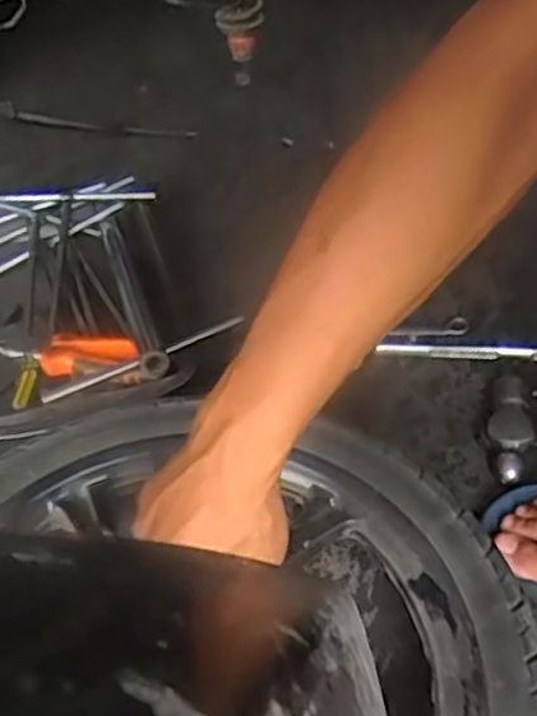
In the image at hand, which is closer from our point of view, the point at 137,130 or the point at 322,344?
the point at 322,344

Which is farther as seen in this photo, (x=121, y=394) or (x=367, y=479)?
(x=121, y=394)

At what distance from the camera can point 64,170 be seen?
3.387 ft

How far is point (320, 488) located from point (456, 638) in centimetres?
14.4

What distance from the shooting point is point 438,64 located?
35.2 cm

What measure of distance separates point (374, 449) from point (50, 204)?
19.19 inches

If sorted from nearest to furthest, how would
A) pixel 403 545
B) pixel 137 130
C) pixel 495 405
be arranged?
1. pixel 403 545
2. pixel 495 405
3. pixel 137 130

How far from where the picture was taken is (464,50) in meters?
0.346

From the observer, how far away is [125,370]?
0.705 metres

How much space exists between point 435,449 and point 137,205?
426 mm

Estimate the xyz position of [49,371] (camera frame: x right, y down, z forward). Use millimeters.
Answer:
(-199, 13, 716)

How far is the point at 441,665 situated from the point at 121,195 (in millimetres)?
604

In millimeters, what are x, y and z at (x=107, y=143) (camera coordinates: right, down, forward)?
(-212, -282, 1051)

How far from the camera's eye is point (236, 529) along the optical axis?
0.411 m

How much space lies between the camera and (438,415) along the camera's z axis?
72.3 cm

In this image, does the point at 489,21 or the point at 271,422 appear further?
the point at 271,422

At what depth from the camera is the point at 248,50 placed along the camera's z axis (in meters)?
1.046

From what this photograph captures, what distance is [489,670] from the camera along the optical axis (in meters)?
0.476

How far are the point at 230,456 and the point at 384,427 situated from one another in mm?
337

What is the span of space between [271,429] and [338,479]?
193 mm

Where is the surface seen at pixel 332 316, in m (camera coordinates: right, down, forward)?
(0.031, -0.020, 0.387)

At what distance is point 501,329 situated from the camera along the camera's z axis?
31.20 inches

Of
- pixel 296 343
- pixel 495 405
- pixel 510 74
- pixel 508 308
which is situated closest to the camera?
pixel 510 74
